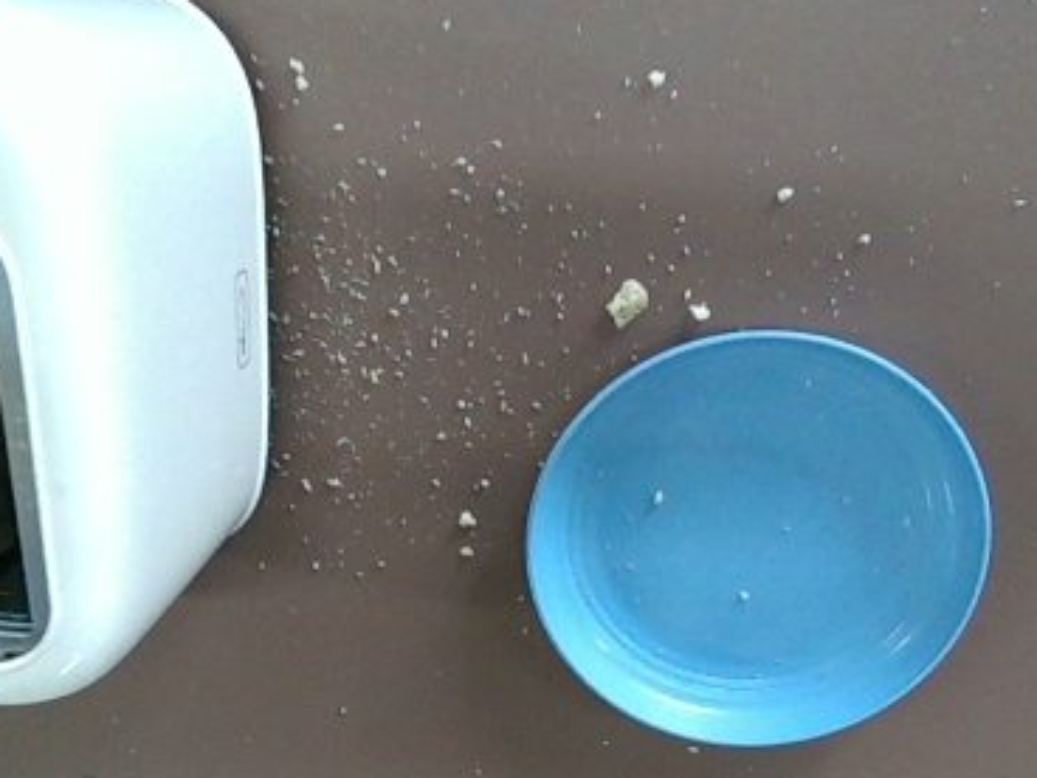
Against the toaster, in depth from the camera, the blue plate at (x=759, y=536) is farther.
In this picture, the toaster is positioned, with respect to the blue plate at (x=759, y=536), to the left.
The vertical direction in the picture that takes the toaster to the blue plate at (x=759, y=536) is down.
